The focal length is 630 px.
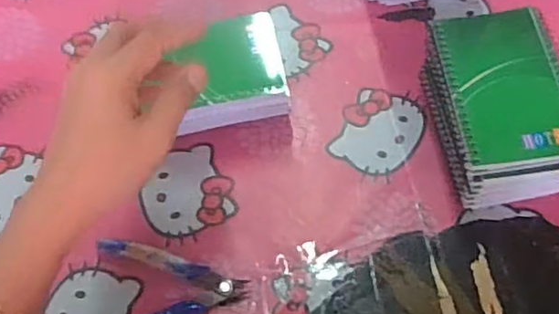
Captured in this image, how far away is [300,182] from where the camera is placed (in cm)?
52.6

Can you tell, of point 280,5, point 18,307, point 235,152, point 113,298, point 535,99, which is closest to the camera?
point 18,307

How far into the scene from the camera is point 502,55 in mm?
467

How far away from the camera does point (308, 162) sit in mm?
534

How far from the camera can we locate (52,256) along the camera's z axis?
37.9 cm

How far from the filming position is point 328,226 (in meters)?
0.503

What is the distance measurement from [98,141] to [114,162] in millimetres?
16

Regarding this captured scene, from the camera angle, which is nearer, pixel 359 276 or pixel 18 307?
pixel 18 307

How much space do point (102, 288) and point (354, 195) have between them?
0.211 meters

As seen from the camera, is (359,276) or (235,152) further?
(235,152)

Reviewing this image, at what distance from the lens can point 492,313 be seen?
0.465m

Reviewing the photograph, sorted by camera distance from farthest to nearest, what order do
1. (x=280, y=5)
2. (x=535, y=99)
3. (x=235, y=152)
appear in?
(x=280, y=5) > (x=235, y=152) > (x=535, y=99)

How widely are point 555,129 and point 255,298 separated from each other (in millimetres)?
256

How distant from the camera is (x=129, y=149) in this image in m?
0.379

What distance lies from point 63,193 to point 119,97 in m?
0.064

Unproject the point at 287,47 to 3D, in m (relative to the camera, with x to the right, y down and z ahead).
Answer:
(0.008, -0.101, 0.584)

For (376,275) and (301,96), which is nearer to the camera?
(376,275)

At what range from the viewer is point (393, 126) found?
541 millimetres

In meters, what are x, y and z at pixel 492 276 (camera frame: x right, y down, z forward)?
(0.167, 0.093, 0.478)

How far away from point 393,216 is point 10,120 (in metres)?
0.348

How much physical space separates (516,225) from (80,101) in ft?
1.110

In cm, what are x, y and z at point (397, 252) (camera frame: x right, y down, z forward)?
(9.3, 7.5, 48.8)

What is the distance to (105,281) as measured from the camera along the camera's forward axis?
49.8 cm
